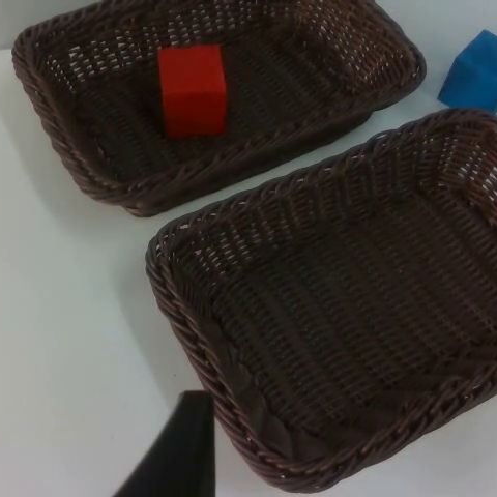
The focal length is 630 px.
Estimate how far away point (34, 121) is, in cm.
55.3
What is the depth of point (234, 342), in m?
0.439
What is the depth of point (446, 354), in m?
0.438
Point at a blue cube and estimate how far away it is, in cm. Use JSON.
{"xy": [488, 71], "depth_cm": 52.9}
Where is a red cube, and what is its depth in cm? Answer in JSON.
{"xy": [193, 83], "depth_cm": 48.5}
